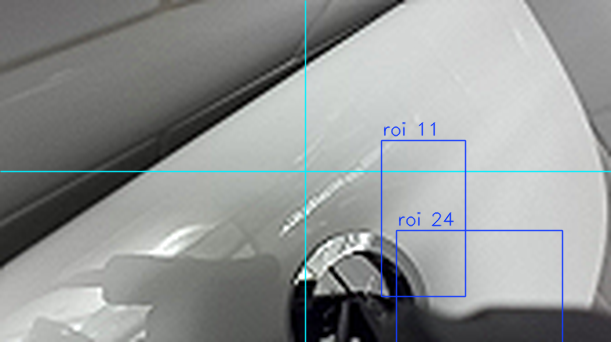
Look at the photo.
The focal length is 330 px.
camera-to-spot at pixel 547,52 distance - 227 millimeters
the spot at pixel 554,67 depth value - 227 millimeters
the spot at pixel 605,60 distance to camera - 245 millimeters
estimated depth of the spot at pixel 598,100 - 260 millimeters
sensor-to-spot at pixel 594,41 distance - 245 millimeters
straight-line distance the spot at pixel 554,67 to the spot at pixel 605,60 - 57 millimeters
